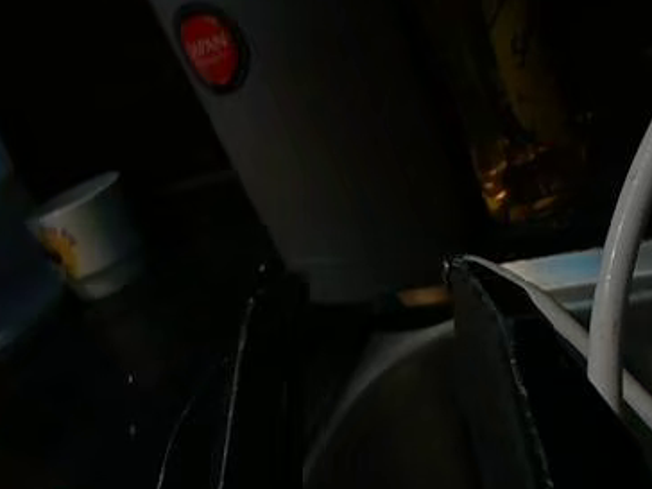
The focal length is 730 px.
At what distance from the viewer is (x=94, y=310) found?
1.933 feet

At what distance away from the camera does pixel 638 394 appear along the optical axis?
1.084 feet

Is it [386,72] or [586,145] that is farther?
[586,145]

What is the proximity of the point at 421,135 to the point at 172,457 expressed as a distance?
31.4cm

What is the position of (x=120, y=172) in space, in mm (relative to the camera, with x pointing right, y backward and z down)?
(-178, -622, -63)

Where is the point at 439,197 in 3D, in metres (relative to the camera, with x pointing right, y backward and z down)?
(0.060, -0.387, -0.026)

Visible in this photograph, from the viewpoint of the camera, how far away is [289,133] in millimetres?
353

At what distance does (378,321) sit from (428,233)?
0.227ft

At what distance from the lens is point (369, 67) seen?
34.6cm

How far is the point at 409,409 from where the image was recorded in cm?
40.8

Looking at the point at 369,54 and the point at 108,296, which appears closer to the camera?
the point at 369,54

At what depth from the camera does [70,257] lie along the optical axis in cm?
59.3

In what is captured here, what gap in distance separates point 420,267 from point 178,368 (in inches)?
6.20

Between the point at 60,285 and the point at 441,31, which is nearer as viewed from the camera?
the point at 441,31

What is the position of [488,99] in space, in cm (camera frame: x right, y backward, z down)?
(8.7, -38.6, -7.9)

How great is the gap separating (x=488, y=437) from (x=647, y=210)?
0.182 metres

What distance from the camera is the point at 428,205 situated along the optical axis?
0.384 metres

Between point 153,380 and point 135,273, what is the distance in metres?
0.199

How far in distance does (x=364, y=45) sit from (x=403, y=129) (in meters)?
0.049

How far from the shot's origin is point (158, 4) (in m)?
0.334

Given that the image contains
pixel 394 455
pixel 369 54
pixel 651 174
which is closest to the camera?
pixel 651 174

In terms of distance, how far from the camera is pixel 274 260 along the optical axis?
20.43 inches

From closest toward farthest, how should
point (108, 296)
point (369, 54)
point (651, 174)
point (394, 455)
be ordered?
1. point (651, 174)
2. point (369, 54)
3. point (394, 455)
4. point (108, 296)
